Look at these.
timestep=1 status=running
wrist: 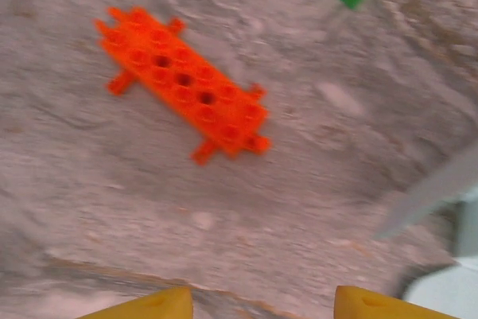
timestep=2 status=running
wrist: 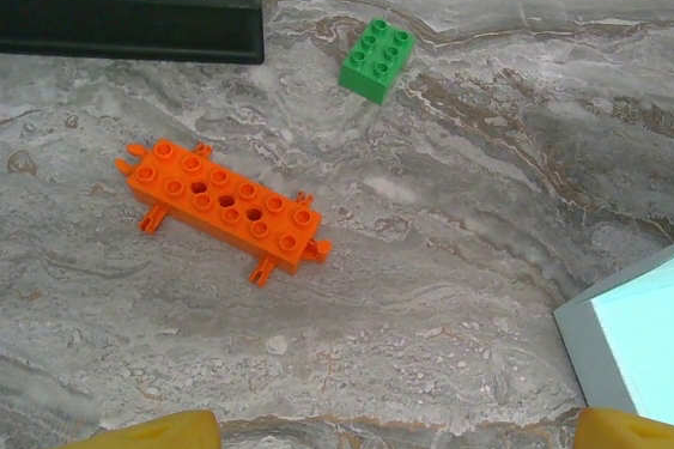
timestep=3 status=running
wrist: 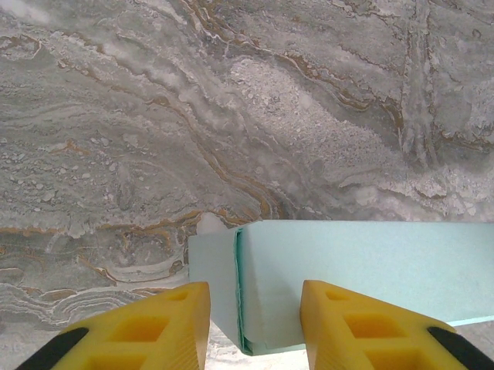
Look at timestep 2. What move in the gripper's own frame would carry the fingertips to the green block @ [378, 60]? Left 11 mm, then up 58 mm, then forward 255 mm.
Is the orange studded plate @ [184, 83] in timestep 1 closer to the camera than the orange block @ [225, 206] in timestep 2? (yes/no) Yes.
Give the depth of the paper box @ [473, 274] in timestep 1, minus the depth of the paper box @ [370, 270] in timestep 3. 78 mm.
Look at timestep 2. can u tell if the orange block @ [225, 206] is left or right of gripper Left.
